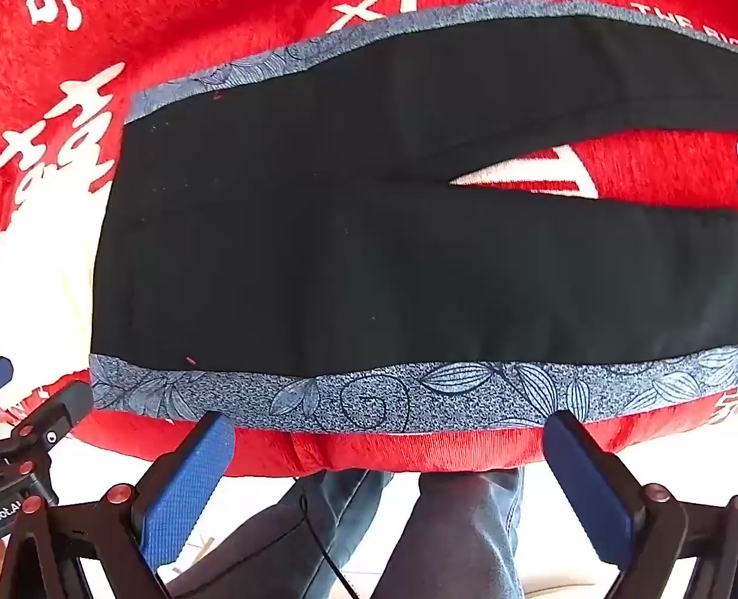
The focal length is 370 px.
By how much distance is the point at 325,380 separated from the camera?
9.95 inches

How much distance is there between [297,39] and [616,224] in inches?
15.00

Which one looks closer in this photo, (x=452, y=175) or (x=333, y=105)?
(x=452, y=175)

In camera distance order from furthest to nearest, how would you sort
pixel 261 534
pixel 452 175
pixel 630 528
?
1. pixel 261 534
2. pixel 452 175
3. pixel 630 528

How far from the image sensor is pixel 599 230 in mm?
206

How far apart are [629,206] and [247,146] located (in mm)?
312

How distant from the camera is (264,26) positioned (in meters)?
0.343

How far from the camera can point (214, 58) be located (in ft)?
1.119

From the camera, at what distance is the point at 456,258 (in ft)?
0.733

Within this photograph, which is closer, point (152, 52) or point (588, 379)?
point (588, 379)

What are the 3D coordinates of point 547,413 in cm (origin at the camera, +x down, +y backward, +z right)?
(8.0, -22.6, 12.4)

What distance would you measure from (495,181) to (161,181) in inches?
11.64

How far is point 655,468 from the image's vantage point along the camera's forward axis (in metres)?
0.642

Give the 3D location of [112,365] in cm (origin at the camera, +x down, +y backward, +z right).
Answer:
(6.2, -28.8, -24.9)

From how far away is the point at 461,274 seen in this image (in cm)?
22.5

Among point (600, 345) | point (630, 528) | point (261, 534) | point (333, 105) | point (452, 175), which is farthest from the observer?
point (261, 534)

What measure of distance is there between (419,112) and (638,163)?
180mm

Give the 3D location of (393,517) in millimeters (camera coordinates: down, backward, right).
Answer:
(515, -756, 52)

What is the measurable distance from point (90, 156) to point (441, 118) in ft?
1.451

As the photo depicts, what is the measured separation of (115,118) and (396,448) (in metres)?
0.526

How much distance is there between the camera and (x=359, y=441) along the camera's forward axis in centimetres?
29.3

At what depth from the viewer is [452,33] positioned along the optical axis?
0.865ft

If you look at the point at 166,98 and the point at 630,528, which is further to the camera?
the point at 166,98
